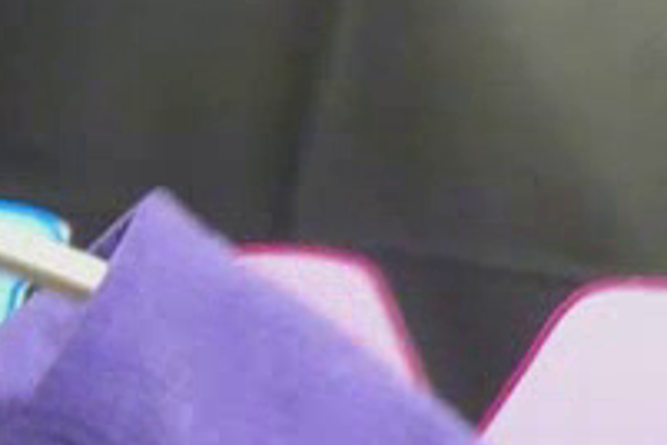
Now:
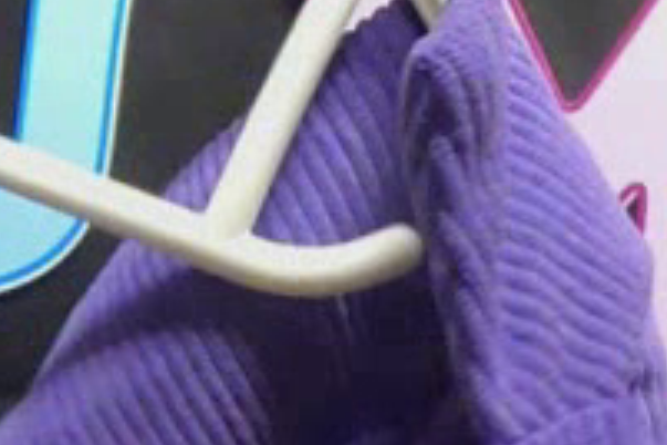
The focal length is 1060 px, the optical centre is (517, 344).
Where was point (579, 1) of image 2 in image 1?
[466, 342]
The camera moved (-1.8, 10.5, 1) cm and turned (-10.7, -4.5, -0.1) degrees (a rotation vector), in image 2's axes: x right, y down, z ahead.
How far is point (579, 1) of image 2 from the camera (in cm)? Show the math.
In image 1: (466, 342)
Lens distortion: too large to triangulate
Depth ~ 60.0 cm
